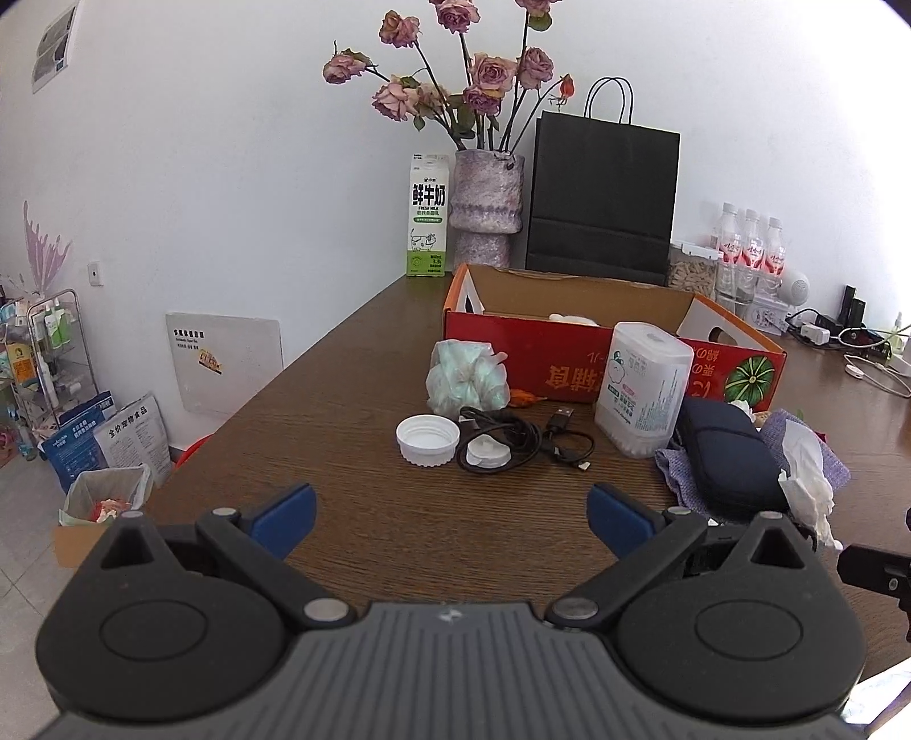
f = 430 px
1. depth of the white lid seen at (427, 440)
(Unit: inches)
10.9
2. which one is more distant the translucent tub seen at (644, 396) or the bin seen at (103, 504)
bin
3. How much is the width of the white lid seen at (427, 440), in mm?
40
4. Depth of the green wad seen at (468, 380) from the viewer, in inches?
11.6
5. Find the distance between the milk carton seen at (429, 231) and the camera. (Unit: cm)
75.3
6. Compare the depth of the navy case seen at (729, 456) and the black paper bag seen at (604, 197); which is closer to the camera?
navy case
